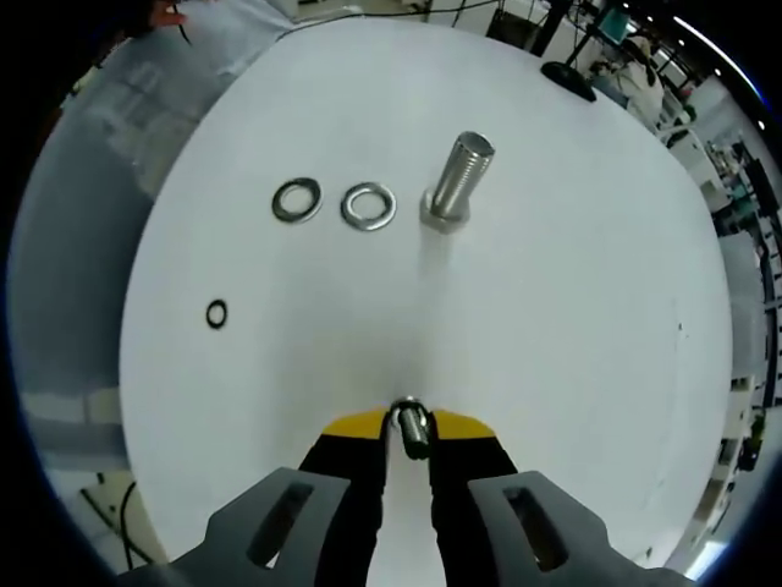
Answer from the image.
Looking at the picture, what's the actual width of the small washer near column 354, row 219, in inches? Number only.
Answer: 1.4
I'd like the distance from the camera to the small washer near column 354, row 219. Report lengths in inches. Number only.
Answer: 6.1
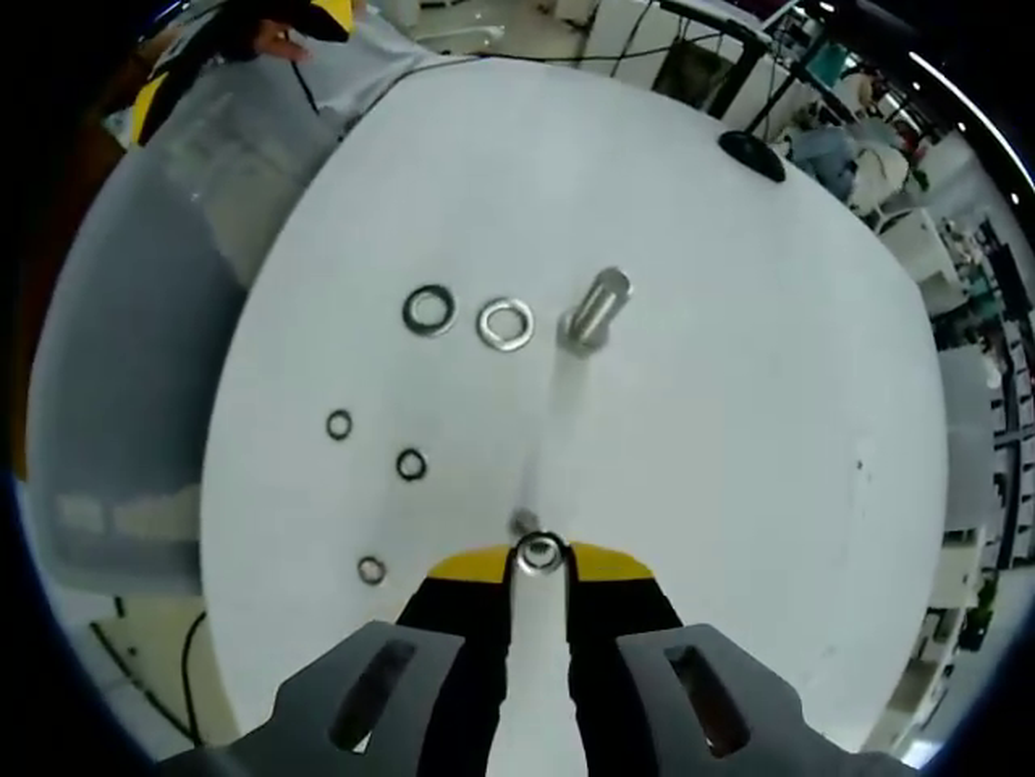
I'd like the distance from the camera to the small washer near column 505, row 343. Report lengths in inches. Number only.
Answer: 8.2
